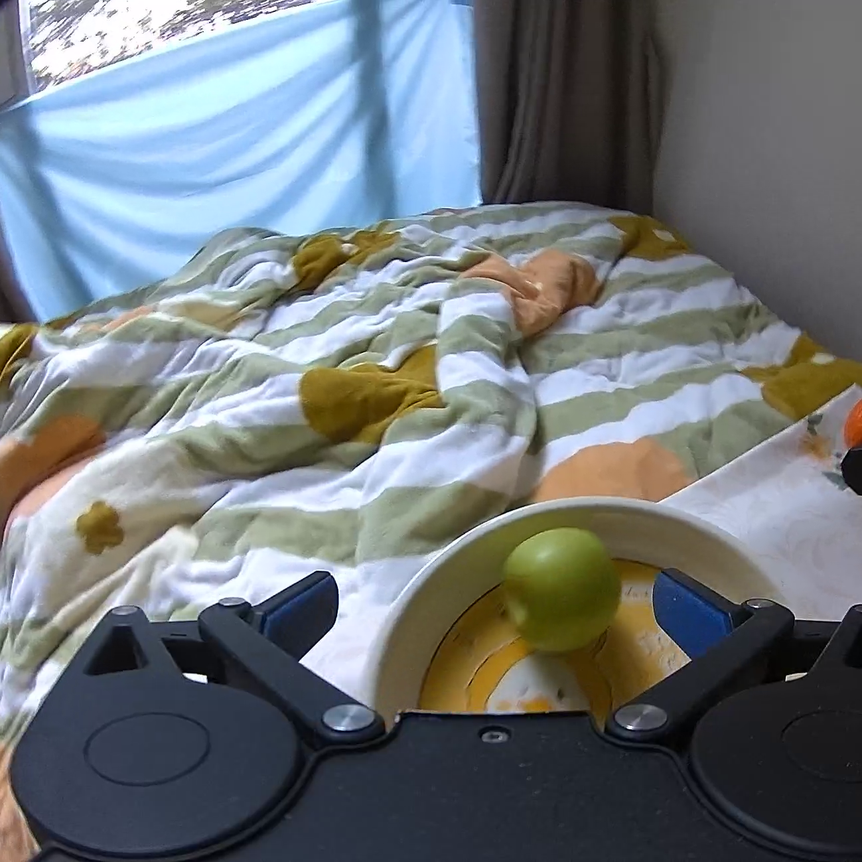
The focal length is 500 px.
the bowl at <628, 514>-the green apple at <561, 590> closer to camera:
the green apple
the green apple at <561, 590> physical width:
4.8 centimeters
true distance the bowl at <628, 514> to the green apple at <561, 590>:
6.0 centimeters
